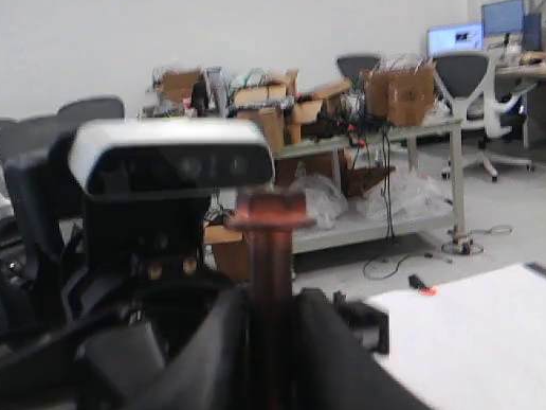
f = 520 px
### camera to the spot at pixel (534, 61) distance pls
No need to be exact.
164 inches

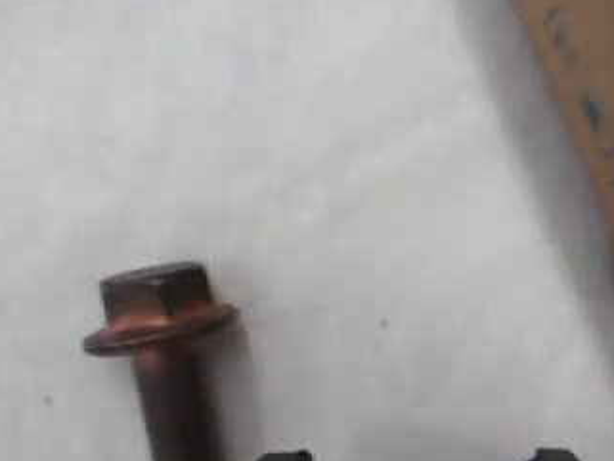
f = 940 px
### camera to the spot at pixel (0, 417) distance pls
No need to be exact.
6 inches

